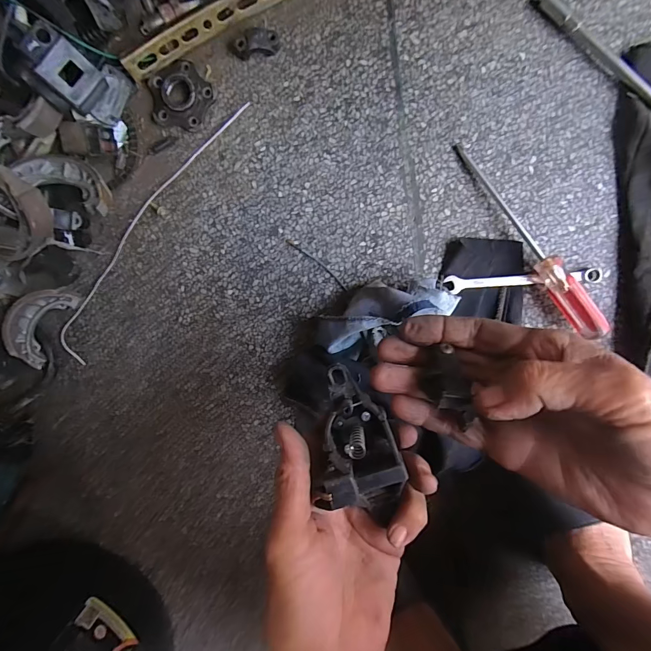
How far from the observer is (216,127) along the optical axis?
1.228 feet

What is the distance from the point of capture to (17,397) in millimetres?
431

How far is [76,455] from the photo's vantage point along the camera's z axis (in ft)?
1.472

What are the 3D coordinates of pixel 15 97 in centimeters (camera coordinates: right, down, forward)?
(-31.1, -22.8, 35.1)

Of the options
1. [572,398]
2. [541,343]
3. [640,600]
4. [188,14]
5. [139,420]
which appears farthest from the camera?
[139,420]

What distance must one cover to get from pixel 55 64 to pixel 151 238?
0.162m

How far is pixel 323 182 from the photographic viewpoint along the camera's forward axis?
373 mm

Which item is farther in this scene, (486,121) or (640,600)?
(486,121)

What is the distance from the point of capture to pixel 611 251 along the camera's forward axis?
364 millimetres

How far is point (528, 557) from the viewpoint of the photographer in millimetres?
417

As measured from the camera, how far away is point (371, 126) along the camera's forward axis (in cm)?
36.3

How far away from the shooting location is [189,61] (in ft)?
1.195

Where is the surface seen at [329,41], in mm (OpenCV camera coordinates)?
(4, -288, 355)

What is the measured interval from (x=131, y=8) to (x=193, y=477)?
19.98 inches

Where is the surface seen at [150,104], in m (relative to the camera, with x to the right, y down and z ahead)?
(-0.186, -0.234, 0.371)

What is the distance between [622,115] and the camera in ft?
1.127

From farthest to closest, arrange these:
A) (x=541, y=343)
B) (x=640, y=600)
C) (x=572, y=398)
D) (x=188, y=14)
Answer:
1. (x=188, y=14)
2. (x=640, y=600)
3. (x=541, y=343)
4. (x=572, y=398)

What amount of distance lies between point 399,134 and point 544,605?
56.5cm

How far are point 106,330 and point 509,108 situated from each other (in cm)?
50.2

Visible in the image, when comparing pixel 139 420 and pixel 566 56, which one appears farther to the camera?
pixel 139 420

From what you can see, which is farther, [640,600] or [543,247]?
[543,247]

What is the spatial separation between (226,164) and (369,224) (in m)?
0.167

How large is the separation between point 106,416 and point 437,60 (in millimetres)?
544
